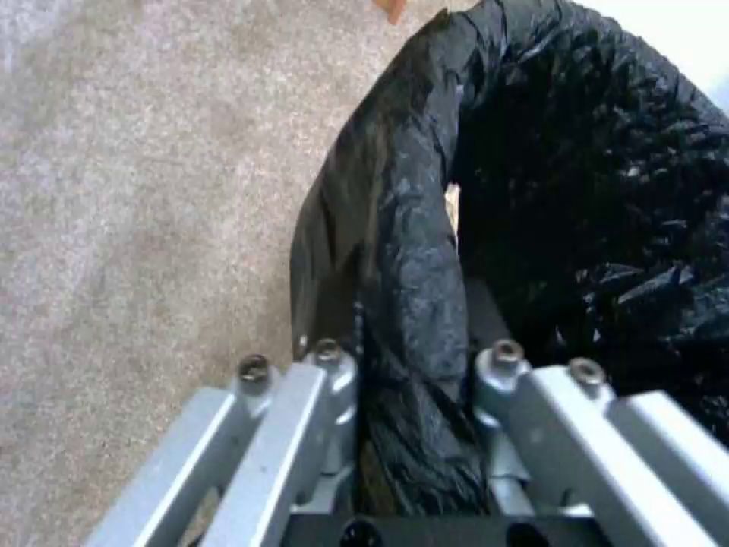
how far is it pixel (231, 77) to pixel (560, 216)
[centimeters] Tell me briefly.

Best guess: 35.0cm.

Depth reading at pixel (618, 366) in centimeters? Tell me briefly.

Roughly 21.7cm from the viewpoint.

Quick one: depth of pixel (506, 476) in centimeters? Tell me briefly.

It's 8.1cm away.

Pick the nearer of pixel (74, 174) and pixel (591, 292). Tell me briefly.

It's pixel (591, 292).

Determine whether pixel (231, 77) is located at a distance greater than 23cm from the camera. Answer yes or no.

yes

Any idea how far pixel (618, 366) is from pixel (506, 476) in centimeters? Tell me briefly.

It comes to 18.0cm.

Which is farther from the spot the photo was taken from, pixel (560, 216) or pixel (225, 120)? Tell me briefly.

Pixel (225, 120) is deeper.

